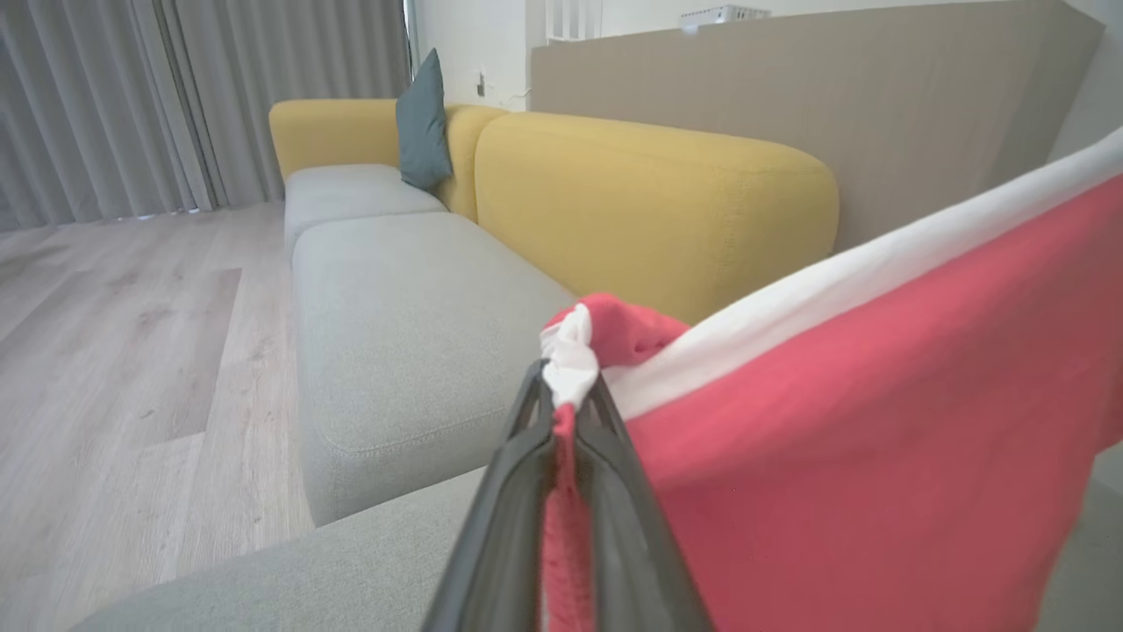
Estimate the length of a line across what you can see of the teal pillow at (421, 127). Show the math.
True size ~ 43.4 cm
Endpoints: (416, 74), (428, 187)
Size in the image = sqrt((428 - 416)**2 + (187 - 74)**2) = 114 px
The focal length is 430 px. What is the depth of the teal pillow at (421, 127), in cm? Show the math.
Depth = focal length * true size / size in the image = 430 * 43.4 / 114 = 163.7 cm
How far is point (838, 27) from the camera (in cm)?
70.9
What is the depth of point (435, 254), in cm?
108.1
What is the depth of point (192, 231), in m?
2.412
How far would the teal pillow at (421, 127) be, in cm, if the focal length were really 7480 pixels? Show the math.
Depth = focal length * true size / size in the image = 7480 * 43.4 / 114 = 2847.6 cm
